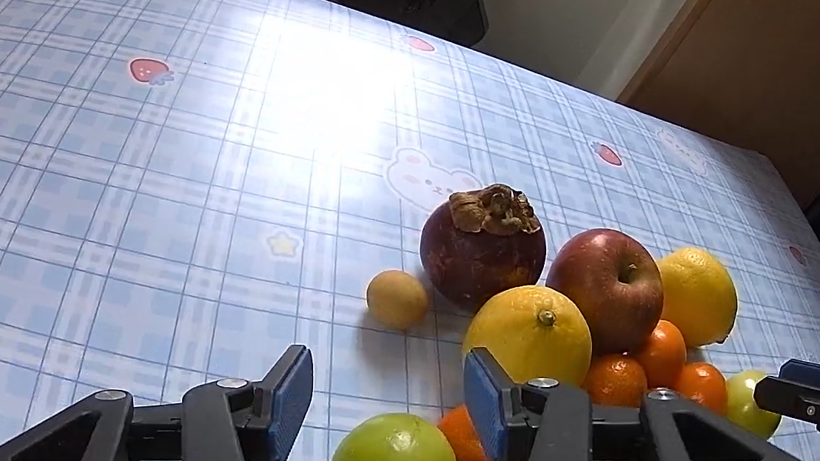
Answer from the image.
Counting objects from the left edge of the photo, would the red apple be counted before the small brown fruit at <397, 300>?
no

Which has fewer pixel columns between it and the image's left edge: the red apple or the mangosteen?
the mangosteen

